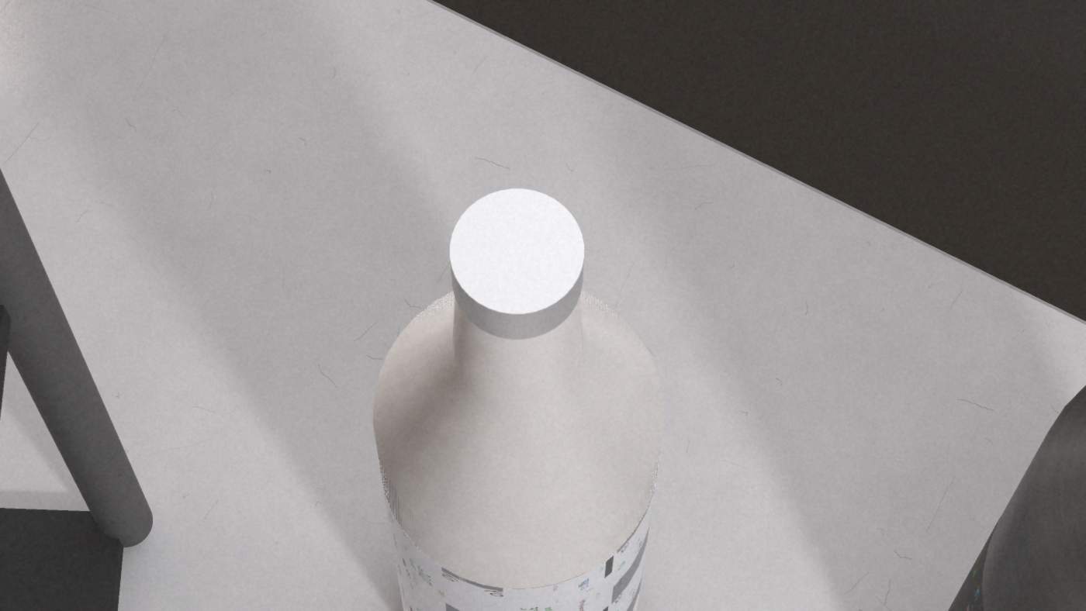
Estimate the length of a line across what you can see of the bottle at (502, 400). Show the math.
Physical span ≈ 7.5 cm
Edge pixels: (373, 400), (662, 400)
Span in pixels = 662 − 373 = 289 px
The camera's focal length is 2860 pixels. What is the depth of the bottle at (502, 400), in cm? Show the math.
Depth = focal length × physical span ÷ span in pixels = 2860 × 7.5 ÷ 289 = 74.2 cm
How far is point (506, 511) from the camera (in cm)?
72.0
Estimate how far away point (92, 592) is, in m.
0.91
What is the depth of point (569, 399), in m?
0.70
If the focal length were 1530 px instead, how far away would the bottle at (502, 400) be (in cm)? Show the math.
Depth = focal length × physical span ÷ span in pixels = 1530 × 7.5 ÷ 289 = 39.7 cm
